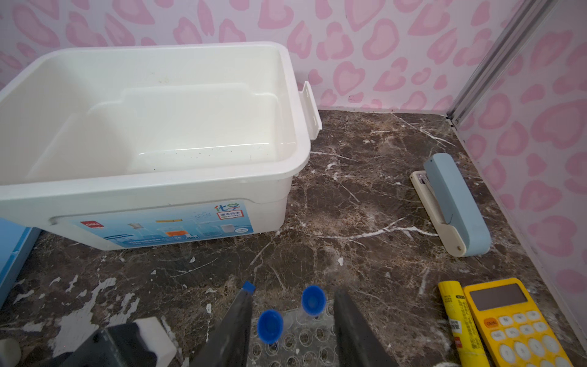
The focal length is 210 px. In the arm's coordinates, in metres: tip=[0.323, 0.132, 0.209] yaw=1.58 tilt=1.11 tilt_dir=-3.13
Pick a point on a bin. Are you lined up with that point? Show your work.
Bin: at (156, 143)
Where the gripper would land if it went straight down: (289, 331)
Gap right in the image: about -0.249 m
Gap up in the image: about 0.275 m
Image right, in the arm's axes = (cos(yaw), sin(yaw)) = (cos(1.58), sin(1.58)) = (-0.009, 1.000)
Image up, in the arm's axes = (-sin(yaw), cos(yaw)) = (-1.000, -0.009)
Move = gap right * image right + gap up * image up = -0.249 * (-0.009, 1.000) + 0.275 * (-1.000, -0.009) = (-0.273, -0.251) m
New position = tip + move = (0.323, 0.132) + (-0.273, -0.251) = (0.050, -0.119) m
Distance to move = sqrt((-0.273)^2 + (-0.251)^2) = 0.371 m
Lined up (within 0.02 m)? 0.371 >= 0.02, so no
